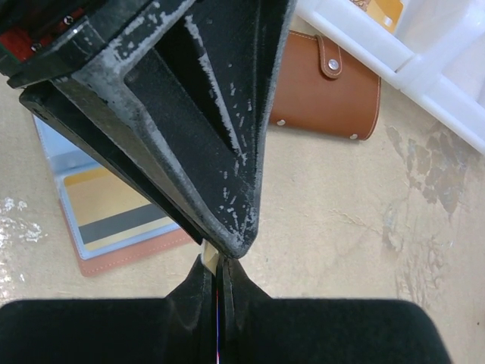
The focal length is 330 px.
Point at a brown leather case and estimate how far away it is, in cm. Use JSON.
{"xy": [328, 84], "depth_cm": 27.6}
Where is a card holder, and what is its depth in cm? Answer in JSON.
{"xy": [123, 254], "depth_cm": 23.7}
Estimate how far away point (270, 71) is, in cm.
9.8
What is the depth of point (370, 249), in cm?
30.6
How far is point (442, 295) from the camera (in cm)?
33.0
